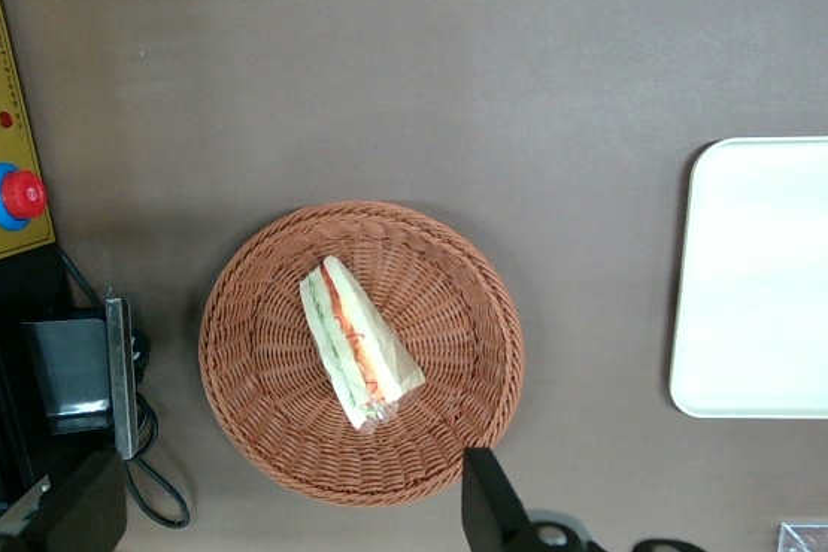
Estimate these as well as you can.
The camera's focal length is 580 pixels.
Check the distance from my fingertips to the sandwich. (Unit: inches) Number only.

12.0

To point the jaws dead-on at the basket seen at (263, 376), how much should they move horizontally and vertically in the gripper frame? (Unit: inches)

3.6 left; 5.0 down

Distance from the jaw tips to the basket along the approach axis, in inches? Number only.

15.6

